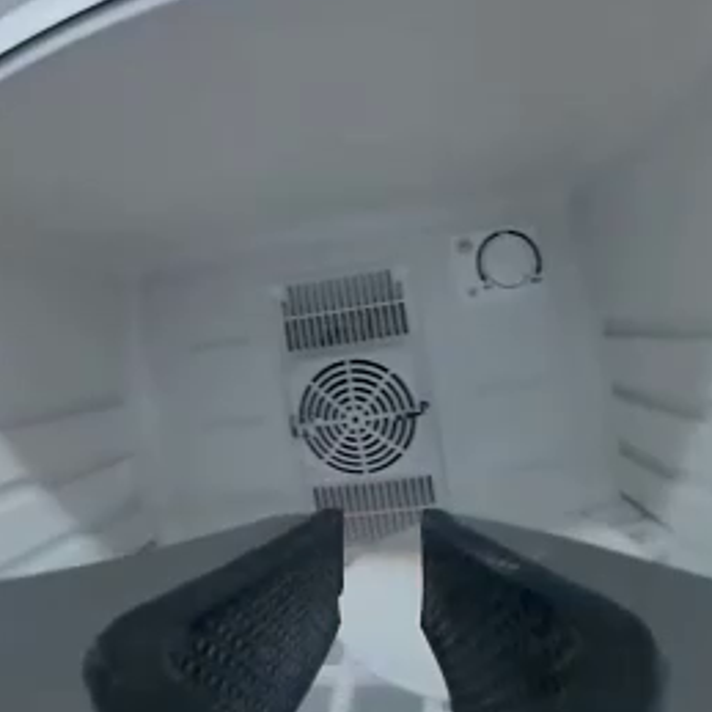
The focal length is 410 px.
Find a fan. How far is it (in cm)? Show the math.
Position in the image: (361, 413)
Edge pixels: (307, 391), (410, 442)
Size in the image = sqrt((410 - 307)^2 + (442 - 391)^2) = 115 px
Physical size ≈ 8.1 cm
Depth = focal length * physical size / size in the image = 410 * 8.1 / 115 = 28.9 cm
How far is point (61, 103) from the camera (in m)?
0.11
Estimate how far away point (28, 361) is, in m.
0.20
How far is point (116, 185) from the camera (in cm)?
17.1
